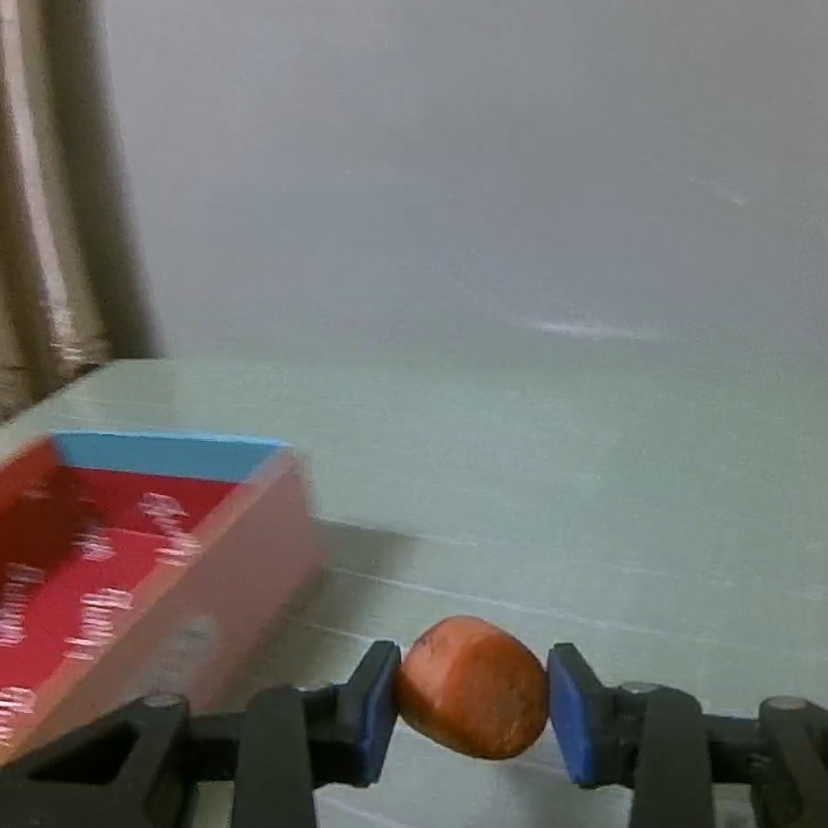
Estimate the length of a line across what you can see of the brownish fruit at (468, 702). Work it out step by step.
Real span: about 2.5 cm
Edges: (445, 745), (507, 633)
Span in pixels = sqrt((507 - 445)^2 + (745 - 633)^2) = 128 px
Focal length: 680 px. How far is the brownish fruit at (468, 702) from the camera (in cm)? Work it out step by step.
Depth = focal length * real span / span in pixels = 680 * 2.5 / 128 = 13.3 cm
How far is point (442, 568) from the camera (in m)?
0.280
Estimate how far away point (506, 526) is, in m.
0.300
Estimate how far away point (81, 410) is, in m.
0.516
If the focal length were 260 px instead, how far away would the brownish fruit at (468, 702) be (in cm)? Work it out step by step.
Depth = focal length * real span / span in pixels = 260 * 2.5 / 128 = 5.1 cm
